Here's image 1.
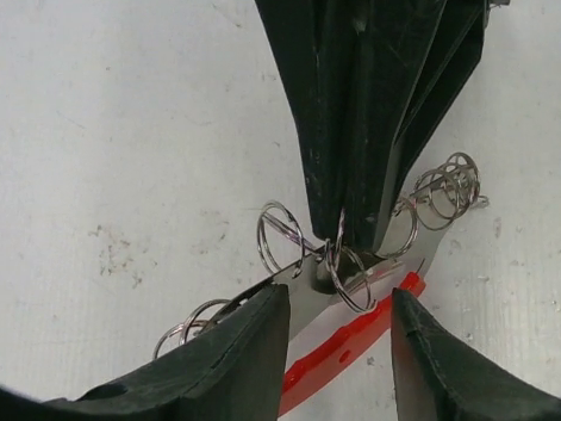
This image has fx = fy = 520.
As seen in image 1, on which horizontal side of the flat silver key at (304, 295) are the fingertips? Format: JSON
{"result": "right"}
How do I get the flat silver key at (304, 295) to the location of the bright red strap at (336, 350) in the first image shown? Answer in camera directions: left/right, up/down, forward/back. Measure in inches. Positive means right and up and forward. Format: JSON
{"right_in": 0.4, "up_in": -0.9, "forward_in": 1.1}
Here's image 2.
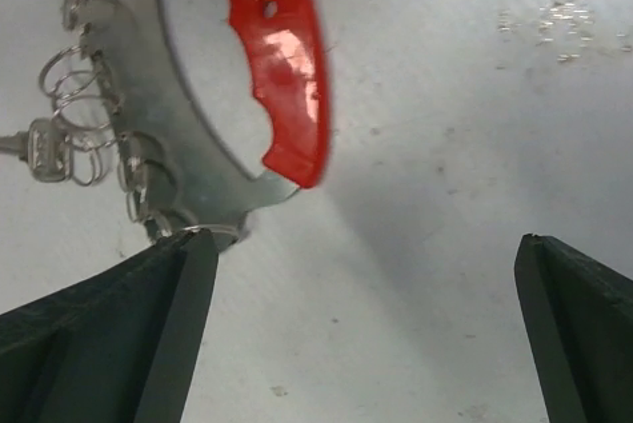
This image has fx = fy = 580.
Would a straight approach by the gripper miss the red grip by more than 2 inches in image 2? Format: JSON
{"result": false}
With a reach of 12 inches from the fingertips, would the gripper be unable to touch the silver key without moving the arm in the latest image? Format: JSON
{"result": false}
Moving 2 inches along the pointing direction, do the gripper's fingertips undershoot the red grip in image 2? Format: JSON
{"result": true}
